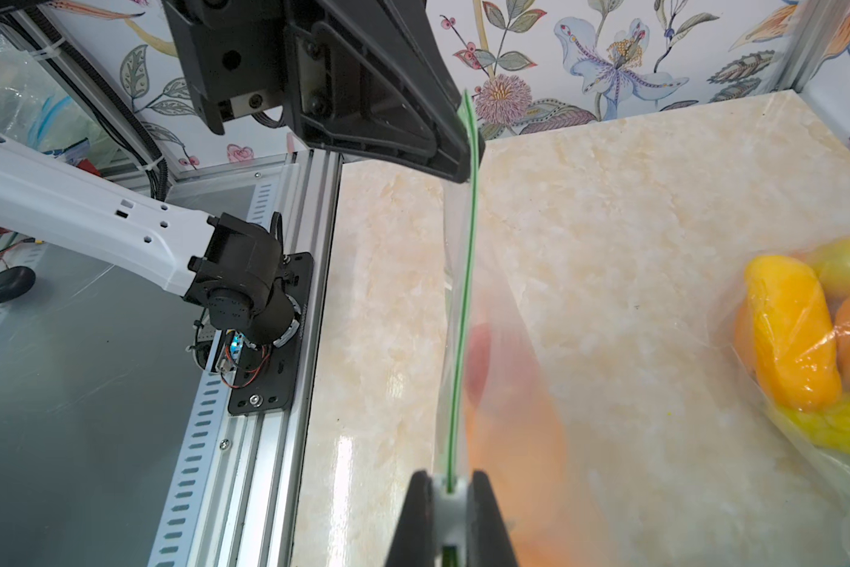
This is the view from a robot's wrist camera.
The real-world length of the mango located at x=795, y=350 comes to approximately 113 mm.
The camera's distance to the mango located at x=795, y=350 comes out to 290 mm.
